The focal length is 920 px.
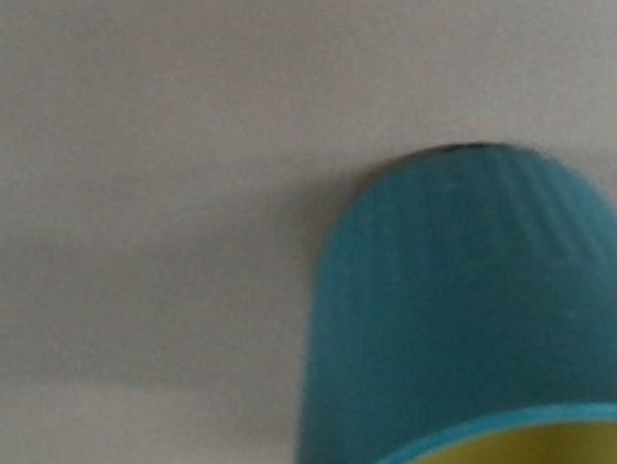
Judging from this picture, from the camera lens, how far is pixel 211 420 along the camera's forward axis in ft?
0.748

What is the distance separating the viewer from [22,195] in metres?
0.202

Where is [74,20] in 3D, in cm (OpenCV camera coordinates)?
(-4.7, -4.3, 18.5)

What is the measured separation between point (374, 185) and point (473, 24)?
1.56 inches

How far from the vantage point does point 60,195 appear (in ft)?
0.661

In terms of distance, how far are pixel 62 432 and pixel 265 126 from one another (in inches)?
3.75

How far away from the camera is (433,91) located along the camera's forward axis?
0.190 meters

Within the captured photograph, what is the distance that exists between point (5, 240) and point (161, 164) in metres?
0.040

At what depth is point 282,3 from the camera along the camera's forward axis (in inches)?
7.19

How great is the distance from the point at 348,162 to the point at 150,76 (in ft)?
0.149

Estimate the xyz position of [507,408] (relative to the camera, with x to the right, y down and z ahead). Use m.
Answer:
(0.025, 0.022, 0.116)

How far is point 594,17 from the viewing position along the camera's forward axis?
0.600ft

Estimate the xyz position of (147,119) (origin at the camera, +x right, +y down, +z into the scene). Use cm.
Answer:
(-3.4, -2.4, 19.4)

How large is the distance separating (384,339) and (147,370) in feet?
0.312

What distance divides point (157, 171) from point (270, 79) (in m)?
0.032

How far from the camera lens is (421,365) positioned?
0.131 metres

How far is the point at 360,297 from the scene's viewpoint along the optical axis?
161 millimetres

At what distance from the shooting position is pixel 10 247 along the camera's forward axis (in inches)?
8.17
